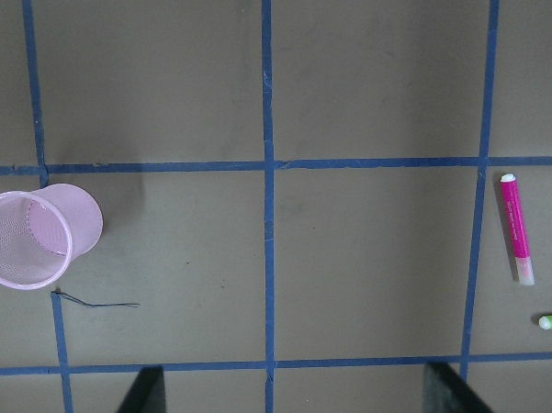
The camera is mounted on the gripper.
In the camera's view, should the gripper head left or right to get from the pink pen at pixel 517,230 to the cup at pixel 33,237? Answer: Left
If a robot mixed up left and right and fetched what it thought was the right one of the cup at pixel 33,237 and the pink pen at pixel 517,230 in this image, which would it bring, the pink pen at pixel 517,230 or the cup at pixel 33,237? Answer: The cup
